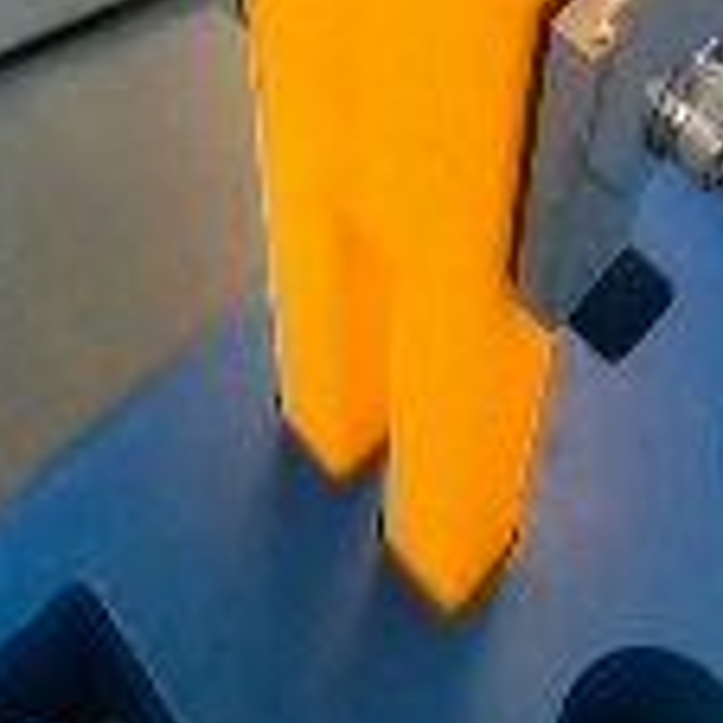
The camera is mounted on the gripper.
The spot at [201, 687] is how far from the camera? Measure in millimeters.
192 millimeters
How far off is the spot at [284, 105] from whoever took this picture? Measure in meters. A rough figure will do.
0.16 meters
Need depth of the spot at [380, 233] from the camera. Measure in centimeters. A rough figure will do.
16 centimeters
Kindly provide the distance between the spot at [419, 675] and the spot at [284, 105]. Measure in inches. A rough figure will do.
3 inches
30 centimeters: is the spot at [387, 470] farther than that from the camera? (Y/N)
N
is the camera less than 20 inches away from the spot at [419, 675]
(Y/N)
Y
